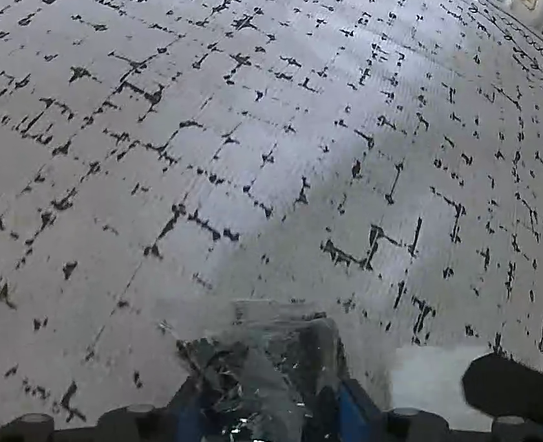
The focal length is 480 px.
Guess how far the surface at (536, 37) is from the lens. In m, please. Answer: 0.43 m
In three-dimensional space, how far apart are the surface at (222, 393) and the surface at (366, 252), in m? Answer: 0.10 m
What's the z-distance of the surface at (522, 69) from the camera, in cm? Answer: 39 cm
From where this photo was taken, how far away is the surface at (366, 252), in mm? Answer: 205 mm
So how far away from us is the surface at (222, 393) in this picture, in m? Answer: 0.14 m
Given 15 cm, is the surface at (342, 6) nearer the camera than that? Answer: no
